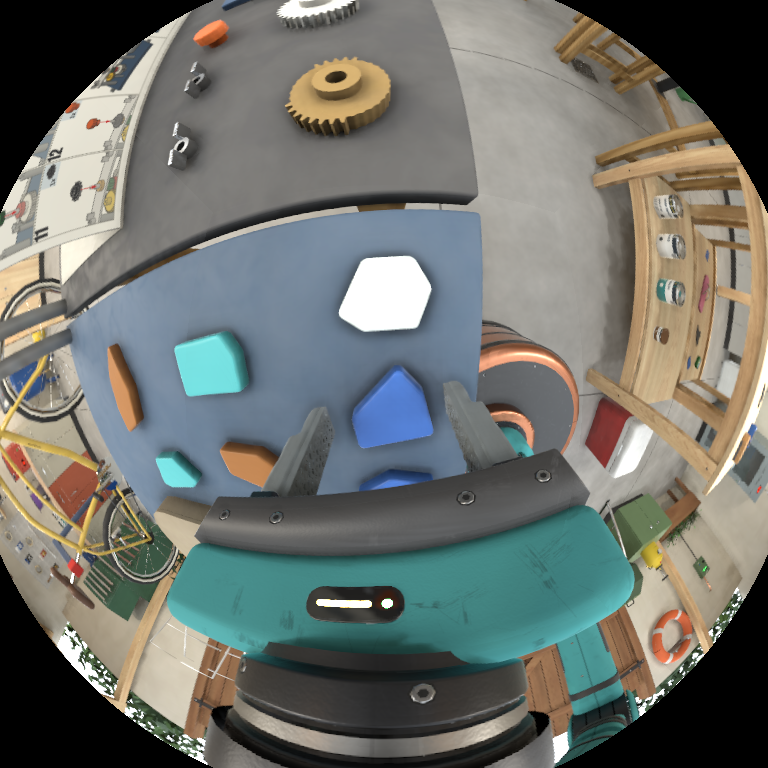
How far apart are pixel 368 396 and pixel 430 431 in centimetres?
4.7

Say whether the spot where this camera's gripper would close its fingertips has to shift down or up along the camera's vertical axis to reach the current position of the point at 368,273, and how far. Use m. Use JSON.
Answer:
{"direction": "up", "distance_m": 0.073}

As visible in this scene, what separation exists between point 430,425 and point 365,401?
4.5cm

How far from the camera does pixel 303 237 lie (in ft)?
0.418

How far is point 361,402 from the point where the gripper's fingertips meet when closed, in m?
0.021

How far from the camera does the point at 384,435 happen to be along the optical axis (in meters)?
0.164

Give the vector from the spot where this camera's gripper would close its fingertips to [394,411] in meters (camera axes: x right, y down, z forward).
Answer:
(0.005, 0.002, 0.005)

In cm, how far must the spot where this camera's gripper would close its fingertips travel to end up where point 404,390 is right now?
1.6

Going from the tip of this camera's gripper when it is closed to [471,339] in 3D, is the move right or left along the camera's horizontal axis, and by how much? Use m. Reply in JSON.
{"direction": "right", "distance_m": 0.054}

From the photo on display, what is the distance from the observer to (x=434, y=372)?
0.529 feet

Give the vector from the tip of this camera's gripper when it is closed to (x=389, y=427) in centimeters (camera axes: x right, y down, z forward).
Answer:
(0.2, 1.3, 1.0)

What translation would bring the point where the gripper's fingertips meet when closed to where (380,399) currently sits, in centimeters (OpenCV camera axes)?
(-0.4, -0.6, 0.2)

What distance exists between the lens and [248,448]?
181 millimetres

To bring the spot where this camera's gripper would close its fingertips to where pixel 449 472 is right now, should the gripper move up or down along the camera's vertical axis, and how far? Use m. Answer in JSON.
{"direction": "down", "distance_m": 0.058}

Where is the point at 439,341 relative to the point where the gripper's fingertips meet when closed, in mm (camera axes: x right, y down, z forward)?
(33, -42, 1)

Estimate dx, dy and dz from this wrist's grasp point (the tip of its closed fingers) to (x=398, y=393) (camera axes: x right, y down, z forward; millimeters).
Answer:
(7, -9, 0)

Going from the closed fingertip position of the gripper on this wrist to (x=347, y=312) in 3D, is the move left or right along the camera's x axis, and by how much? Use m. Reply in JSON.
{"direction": "left", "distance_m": 0.021}

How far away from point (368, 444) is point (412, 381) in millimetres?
53

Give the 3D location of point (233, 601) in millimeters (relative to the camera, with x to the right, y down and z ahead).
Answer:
(-33, 48, 34)

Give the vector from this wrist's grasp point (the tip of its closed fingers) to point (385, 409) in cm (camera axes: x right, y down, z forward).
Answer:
(-0.1, 0.1, 0.4)
